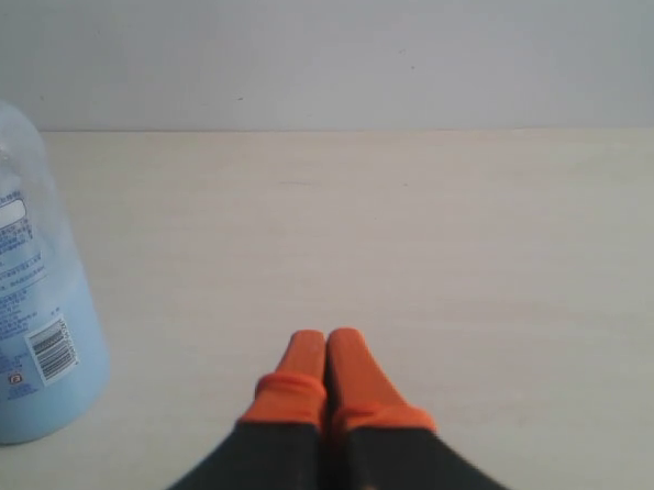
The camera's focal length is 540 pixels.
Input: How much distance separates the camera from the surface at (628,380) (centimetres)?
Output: I'd say 35.0cm.
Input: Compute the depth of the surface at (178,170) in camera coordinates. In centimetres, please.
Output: Its depth is about 59.7cm.
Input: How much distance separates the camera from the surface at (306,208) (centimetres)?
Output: Its depth is about 53.0cm.
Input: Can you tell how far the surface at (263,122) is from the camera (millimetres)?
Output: That's 686mm.
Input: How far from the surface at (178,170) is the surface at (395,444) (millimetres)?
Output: Best guess: 560mm.
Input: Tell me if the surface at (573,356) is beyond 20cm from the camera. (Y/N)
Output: Y
